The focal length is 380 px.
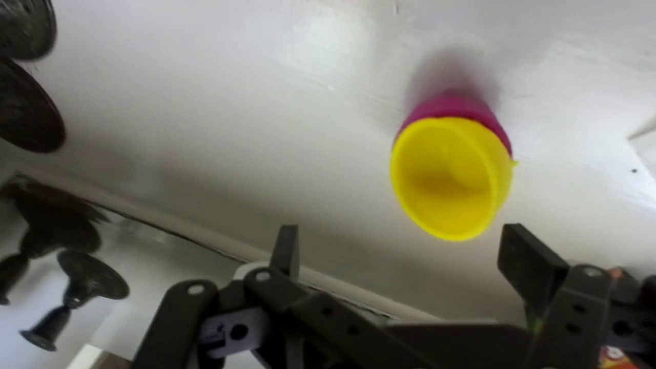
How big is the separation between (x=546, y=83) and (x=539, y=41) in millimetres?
22

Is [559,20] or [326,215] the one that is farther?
[326,215]

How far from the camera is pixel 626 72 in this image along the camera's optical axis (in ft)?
0.56

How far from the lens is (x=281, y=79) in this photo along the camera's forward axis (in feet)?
0.72

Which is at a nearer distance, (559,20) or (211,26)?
(559,20)

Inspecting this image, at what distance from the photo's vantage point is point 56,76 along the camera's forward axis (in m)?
0.27

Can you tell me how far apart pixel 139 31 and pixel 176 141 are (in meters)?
0.08

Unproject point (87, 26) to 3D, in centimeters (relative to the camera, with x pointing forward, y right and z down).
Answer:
(23.3, -15.1, -9.9)

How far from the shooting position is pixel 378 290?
12.95 inches

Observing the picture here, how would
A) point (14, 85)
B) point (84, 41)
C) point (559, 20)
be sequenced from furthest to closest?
point (14, 85) > point (84, 41) > point (559, 20)

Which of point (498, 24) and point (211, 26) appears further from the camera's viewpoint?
point (211, 26)

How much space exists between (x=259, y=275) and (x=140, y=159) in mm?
232

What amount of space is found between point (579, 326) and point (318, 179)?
19.3 cm

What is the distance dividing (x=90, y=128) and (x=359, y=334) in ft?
0.97

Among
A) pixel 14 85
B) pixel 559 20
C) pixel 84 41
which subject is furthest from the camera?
pixel 14 85

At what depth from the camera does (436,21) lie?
0.18 meters

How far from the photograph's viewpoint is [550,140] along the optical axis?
20.1 centimetres

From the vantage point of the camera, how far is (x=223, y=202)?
0.31 meters

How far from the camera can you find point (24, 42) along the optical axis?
0.825 feet

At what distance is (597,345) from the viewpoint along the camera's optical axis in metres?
0.08

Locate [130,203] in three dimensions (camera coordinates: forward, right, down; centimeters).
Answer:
(34.1, -18.1, 1.5)

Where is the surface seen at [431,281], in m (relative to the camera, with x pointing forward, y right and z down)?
(0.302, 0.081, 0.076)

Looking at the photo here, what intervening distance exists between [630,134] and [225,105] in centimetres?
22.7
